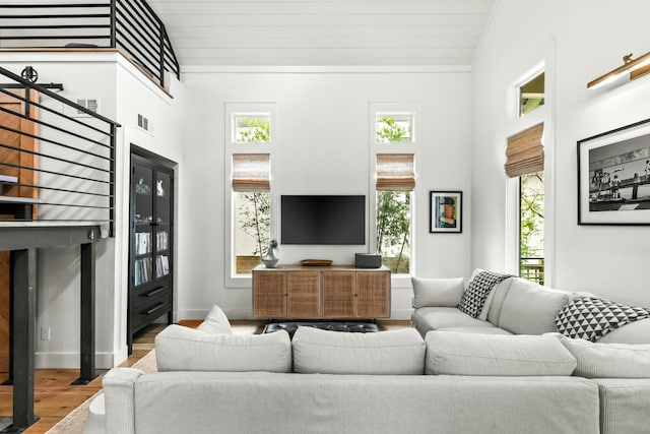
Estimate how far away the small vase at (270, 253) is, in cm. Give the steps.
Edges: (277, 241), (265, 266)
Actual size ≈ 35.9 cm
Size in the image = √((277 - 265)² + (266 - 241)²) = 28 px
Focal length ≈ 420 px
Depth = focal length × actual size / size in the image = 420 × 35.9 / 28 = 538.5 cm
